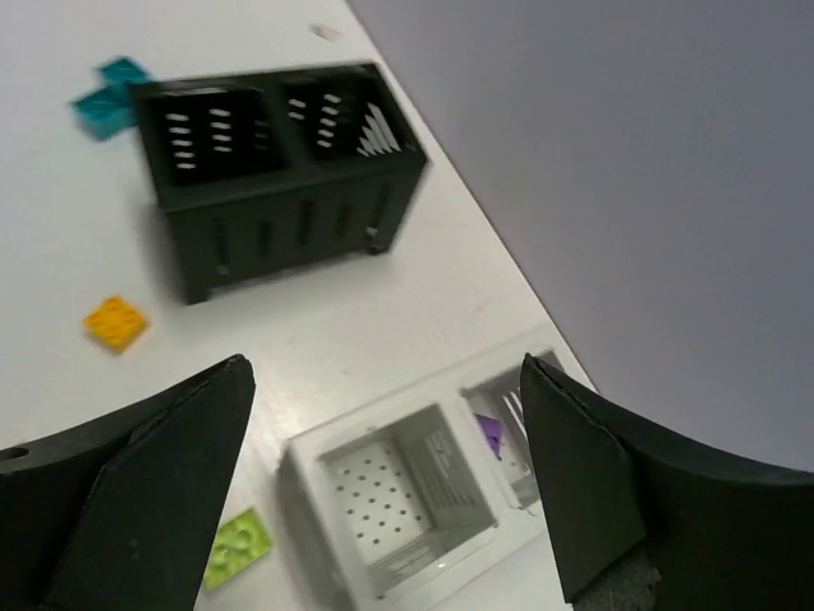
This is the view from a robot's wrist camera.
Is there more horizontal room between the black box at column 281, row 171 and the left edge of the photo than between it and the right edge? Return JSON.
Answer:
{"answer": "no"}
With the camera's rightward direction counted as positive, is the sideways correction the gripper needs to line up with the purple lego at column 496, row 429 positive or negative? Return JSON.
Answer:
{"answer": "positive"}
